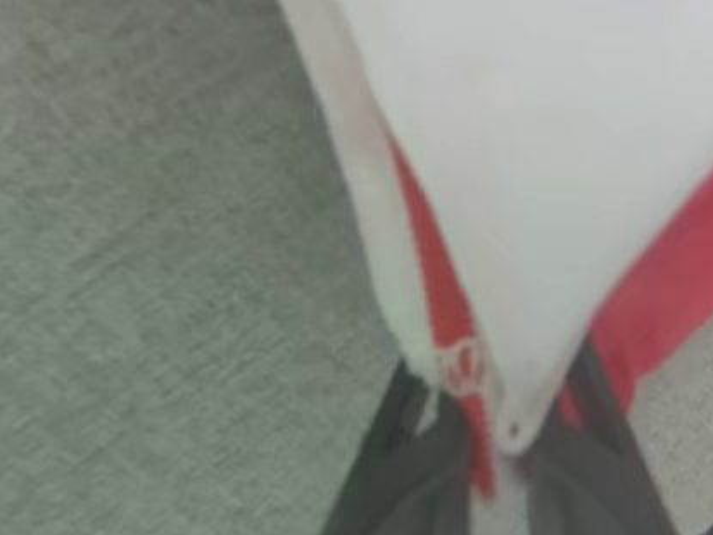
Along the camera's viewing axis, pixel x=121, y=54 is 10 cm out.
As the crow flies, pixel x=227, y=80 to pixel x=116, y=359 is 4 cm.
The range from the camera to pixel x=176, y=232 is 11 cm.
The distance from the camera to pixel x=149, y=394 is 11 cm.
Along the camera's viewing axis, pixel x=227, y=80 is 10 cm out.
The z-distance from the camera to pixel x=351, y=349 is 11 cm.
